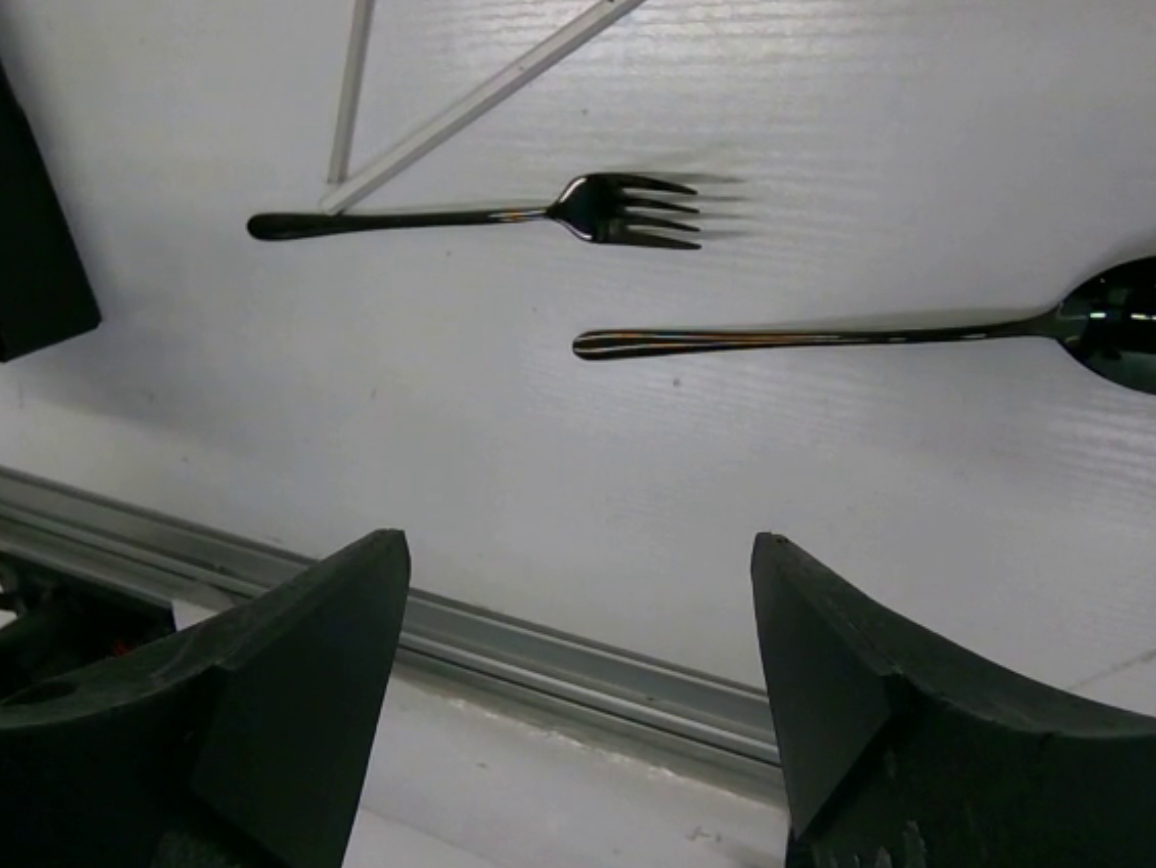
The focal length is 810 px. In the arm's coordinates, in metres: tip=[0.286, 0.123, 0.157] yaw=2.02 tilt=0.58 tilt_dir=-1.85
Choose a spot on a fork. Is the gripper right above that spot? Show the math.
Fork: pixel (600, 207)
Spot straight below the gripper: (784, 319)
Offset right in the picture ≈ -0.065 m
Offset up in the picture ≈ 0.030 m
Picture right, in the arm's axes = (cos(yaw), sin(yaw)) = (cos(2.02), sin(2.02)) = (-0.434, 0.901)
Picture up, in the arm's axes = (-sin(yaw), cos(yaw)) = (-0.901, -0.434)
Move = offset right * picture right + offset up * picture up = -0.065 * (-0.434, 0.901) + 0.030 * (-0.901, -0.434) = (0.001, -0.072) m
Target = tip + move = (0.286, 0.123) + (0.001, -0.072) = (0.287, 0.051) m
Length of the move = sqrt(0.001^2 + (-0.072)^2) = 0.072 m
Lined up (within 0.02 m)? 0.072 >= 0.02, so no
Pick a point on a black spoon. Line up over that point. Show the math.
Black spoon: pixel (1154, 324)
Spot straight below the gripper: (784, 319)
Offset right in the picture ≈ 0.098 m
Offset up in the picture ≈ 0.019 m
Picture right, in the arm's axes = (cos(yaw), sin(yaw)) = (cos(2.02), sin(2.02)) = (-0.434, 0.901)
Picture up, in the arm's axes = (-sin(yaw), cos(yaw)) = (-0.901, -0.434)
Move = offset right * picture right + offset up * picture up = 0.098 * (-0.434, 0.901) + 0.019 * (-0.901, -0.434) = (-0.060, 0.080) m
Target = tip + move = (0.286, 0.123) + (-0.060, 0.080) = (0.226, 0.203) m
Length of the move = sqrt((-0.060)^2 + 0.080^2) = 0.100 m
Lined up before the move (within 0.02 m)? 0.100 >= 0.02, so no
